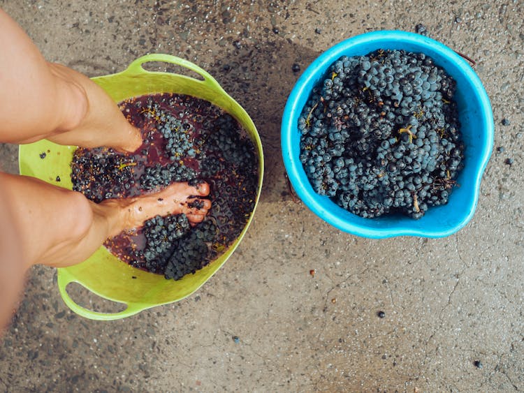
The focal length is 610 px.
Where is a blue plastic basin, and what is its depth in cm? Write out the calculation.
Position in the image: (469, 129)
Opposite edges: (283, 114), (488, 158)
Apparent span = √((488 - 283)² + (158 - 114)²) = 210 px
Actual span ≈ 32.2 cm
Depth = focal length × actual span / apparent span = 610 × 32.2 / 210 = 93.5 cm
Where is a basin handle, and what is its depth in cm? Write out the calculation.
Position in the image: (177, 62)
Opposite edges: (134, 60), (225, 91)
Apparent span = √((225 - 134)² + (91 - 60)²) = 96 px
Actual span ≈ 15.3 cm
Depth = focal length × actual span / apparent span = 610 × 15.3 / 96 = 97.2 cm
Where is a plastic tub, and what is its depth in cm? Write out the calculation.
Position in the image: (103, 261)
Opposite edges: (107, 320), (168, 56)
Apparent span = √((168 - 107)² + (320 - 56)²) = 271 px
Actual span ≈ 48.2 cm
Depth = focal length × actual span / apparent span = 610 × 48.2 / 271 = 108.5 cm
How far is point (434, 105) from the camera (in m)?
0.94
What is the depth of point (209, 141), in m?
1.09
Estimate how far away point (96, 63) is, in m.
1.14
